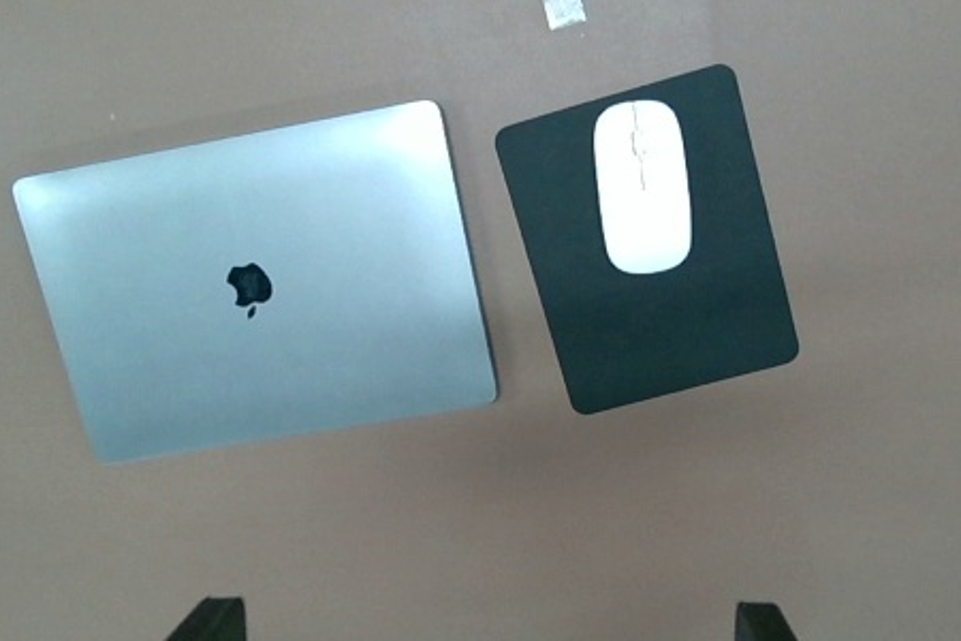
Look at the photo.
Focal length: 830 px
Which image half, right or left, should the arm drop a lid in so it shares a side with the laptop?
Left
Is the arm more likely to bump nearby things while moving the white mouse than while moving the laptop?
No
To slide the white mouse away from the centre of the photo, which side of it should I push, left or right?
Left
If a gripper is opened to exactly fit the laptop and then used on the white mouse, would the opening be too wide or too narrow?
Too wide
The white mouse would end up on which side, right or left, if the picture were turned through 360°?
Right
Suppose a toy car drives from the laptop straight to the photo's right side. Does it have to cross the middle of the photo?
Yes
